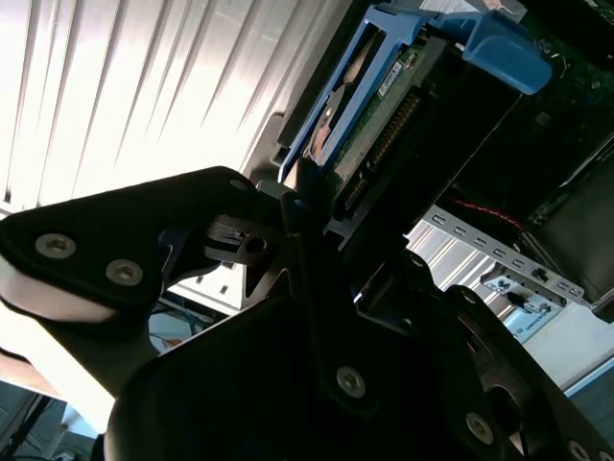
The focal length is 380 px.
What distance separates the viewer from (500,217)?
32.8 cm

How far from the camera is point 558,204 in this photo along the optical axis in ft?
1.527

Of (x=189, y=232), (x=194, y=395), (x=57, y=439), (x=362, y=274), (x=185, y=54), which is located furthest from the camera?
(x=57, y=439)

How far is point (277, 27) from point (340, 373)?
15.71 inches

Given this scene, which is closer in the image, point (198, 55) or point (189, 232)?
point (189, 232)

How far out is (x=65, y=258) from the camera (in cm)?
7.0

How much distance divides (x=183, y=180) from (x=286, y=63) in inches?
13.62

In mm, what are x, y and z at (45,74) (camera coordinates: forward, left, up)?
(421, 293, 173)

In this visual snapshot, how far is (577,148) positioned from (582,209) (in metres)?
0.101

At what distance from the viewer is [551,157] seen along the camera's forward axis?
1.311 ft

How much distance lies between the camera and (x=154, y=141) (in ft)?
1.509

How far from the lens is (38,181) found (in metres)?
0.493

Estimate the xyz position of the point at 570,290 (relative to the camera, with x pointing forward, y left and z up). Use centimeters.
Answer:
(34.4, -24.2, -5.7)

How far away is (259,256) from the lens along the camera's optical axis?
11.5cm

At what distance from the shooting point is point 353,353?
7.4cm

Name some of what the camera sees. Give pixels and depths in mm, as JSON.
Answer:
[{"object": "disk", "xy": [369, 106], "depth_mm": 140}]

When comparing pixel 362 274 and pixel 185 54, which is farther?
pixel 185 54
